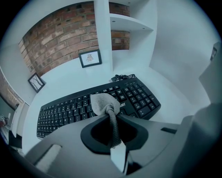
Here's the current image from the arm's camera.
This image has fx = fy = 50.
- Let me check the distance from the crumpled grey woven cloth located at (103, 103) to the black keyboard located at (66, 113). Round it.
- 12 cm
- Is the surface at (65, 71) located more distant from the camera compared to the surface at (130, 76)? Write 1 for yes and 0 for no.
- 1
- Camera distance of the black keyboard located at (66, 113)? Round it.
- 11 cm
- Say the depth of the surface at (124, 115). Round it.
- 9 cm
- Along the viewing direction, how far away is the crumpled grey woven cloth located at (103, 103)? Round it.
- 12 cm
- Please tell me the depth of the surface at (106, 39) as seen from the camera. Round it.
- 17 cm
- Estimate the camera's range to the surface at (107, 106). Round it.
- 11 cm
